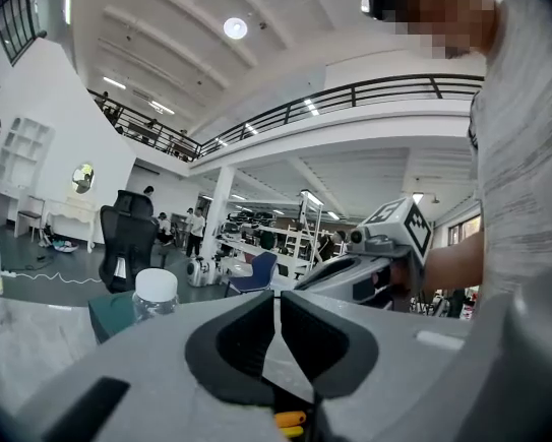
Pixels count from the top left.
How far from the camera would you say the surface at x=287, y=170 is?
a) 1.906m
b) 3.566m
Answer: b
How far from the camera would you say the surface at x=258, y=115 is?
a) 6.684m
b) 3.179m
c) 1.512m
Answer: b
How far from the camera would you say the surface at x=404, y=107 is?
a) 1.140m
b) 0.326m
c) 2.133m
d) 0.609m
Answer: a
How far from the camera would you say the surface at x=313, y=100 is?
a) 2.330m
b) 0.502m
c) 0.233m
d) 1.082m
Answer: a
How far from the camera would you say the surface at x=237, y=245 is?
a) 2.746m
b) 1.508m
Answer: a
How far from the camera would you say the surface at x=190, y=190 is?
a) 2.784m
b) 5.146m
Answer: b
